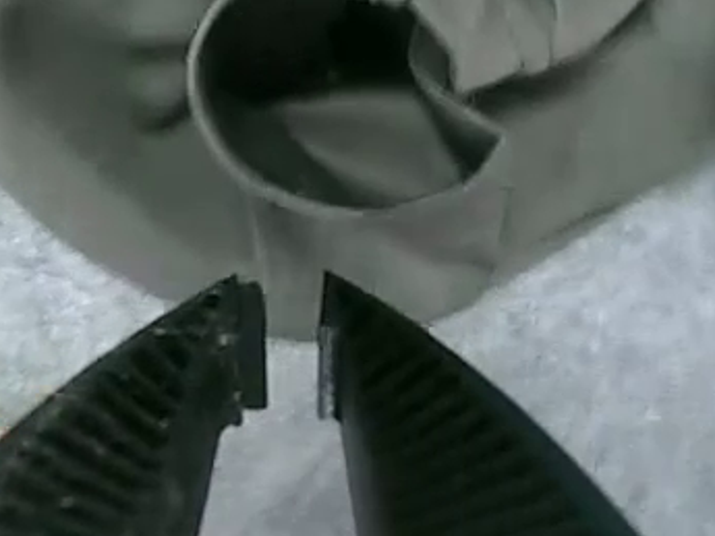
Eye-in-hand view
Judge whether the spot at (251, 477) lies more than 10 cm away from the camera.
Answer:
Yes.
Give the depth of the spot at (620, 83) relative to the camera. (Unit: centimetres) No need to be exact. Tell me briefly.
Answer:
Along the camera's viewing axis, the spot at (620, 83) is 18 cm out.
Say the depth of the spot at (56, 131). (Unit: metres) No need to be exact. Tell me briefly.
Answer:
From where the picture was taken, the spot at (56, 131) is about 0.19 m away.
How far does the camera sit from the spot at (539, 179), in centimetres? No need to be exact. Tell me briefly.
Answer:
The spot at (539, 179) has a depth from the camera of 19 cm.
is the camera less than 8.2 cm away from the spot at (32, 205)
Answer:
No.
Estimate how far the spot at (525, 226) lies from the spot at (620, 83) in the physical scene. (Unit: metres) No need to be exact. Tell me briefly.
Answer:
The real-world distance between the spot at (620, 83) and the spot at (525, 226) is approximately 0.04 m.
